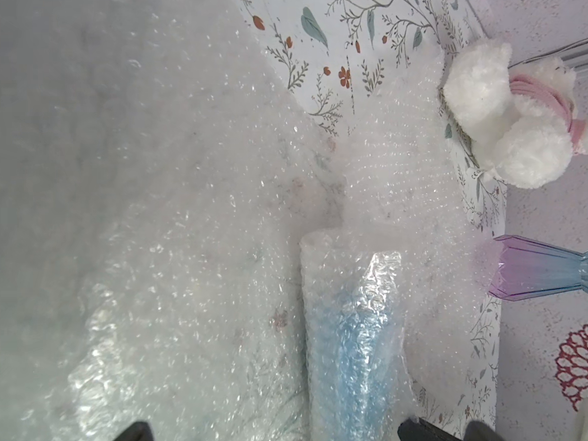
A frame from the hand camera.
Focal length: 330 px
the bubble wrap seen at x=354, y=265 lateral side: Right
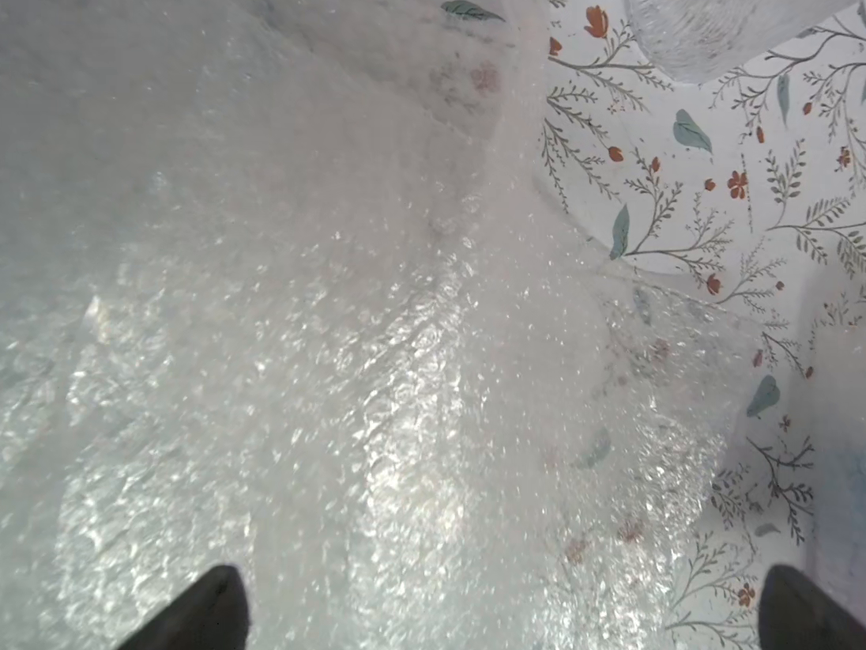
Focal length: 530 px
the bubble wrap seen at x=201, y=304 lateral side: Left
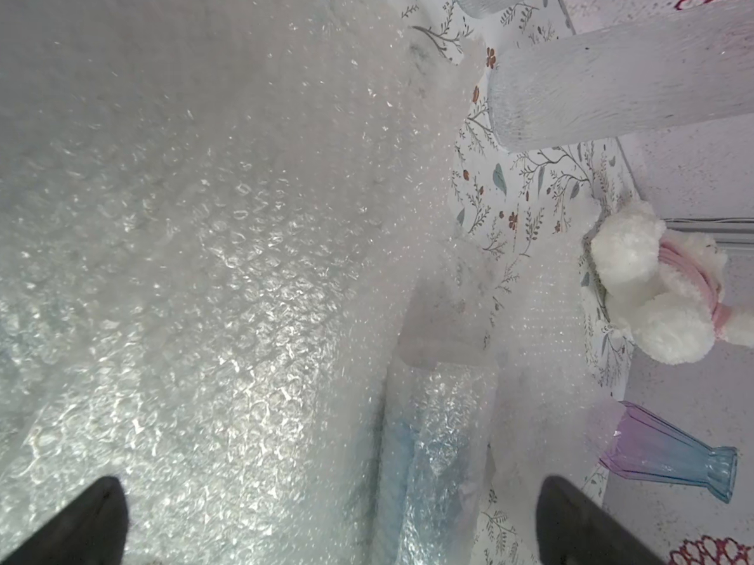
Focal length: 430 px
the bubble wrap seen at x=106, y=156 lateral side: Left
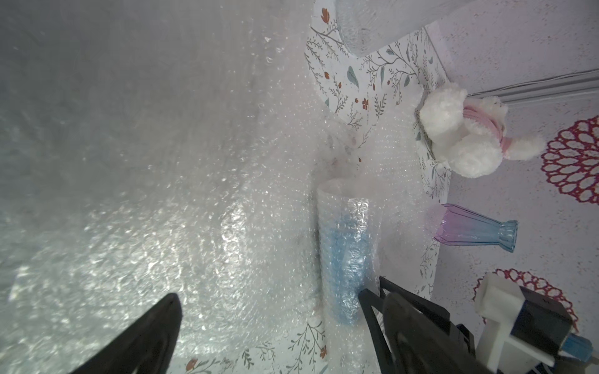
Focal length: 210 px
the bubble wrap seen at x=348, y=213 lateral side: Right
